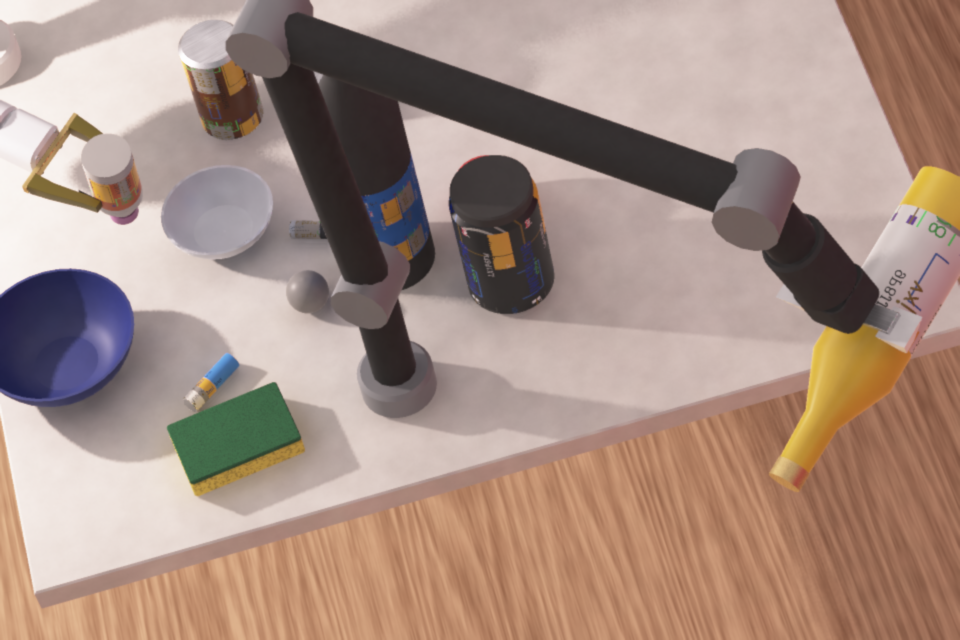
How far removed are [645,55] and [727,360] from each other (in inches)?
15.78

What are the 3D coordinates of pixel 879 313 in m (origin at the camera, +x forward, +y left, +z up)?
(2.697, -0.336, 0.005)

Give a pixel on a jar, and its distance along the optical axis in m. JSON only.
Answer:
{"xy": [501, 234], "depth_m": 3.036}

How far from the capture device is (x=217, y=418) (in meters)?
3.086

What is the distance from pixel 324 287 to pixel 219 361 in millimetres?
127

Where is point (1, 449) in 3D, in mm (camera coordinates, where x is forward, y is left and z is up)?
(4261, 636, -172)

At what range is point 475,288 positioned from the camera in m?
3.126

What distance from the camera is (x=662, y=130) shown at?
325.5 cm

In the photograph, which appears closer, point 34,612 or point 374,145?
point 374,145

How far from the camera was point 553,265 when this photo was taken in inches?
124.90

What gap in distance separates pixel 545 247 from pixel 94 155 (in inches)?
17.62

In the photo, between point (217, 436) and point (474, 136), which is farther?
point (474, 136)

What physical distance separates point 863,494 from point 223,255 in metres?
1.145

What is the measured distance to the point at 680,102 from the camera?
3273mm

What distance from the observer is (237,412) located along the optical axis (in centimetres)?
308.7

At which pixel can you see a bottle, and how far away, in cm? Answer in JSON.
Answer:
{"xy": [860, 357], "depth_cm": 272.0}

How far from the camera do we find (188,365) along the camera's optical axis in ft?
10.378

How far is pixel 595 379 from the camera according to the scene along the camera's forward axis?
121.41 inches

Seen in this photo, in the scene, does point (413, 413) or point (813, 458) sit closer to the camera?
point (813, 458)
